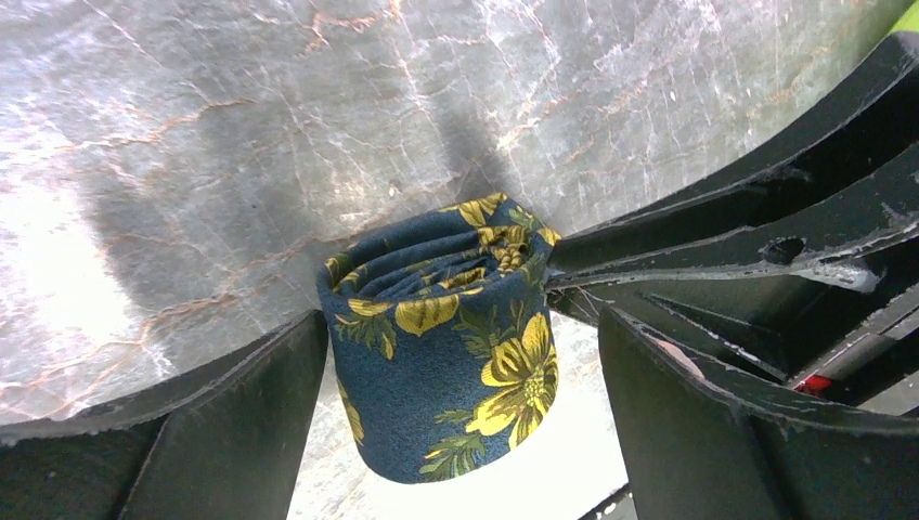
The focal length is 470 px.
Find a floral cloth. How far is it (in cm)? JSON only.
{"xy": [431, 297], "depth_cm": 12.4}
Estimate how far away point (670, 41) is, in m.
0.245
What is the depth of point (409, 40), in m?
0.174
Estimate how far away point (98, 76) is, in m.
0.131
